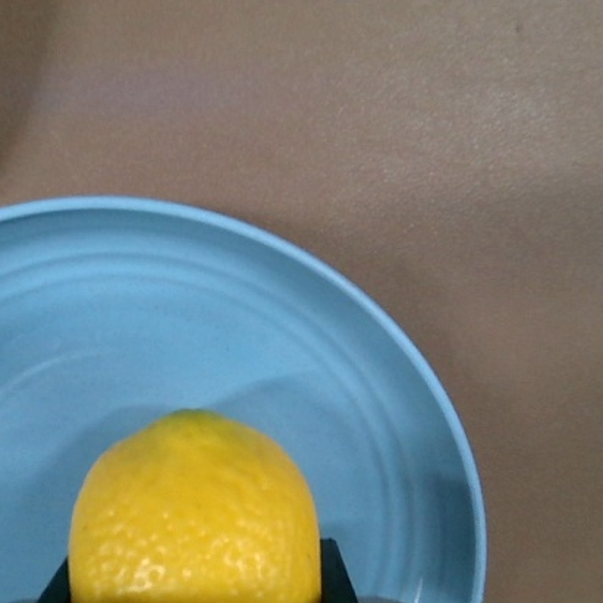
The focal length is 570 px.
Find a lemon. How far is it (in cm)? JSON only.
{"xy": [192, 542], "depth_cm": 10.7}
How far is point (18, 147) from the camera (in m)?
0.150
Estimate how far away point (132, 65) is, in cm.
14.7
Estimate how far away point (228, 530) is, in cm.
10.9
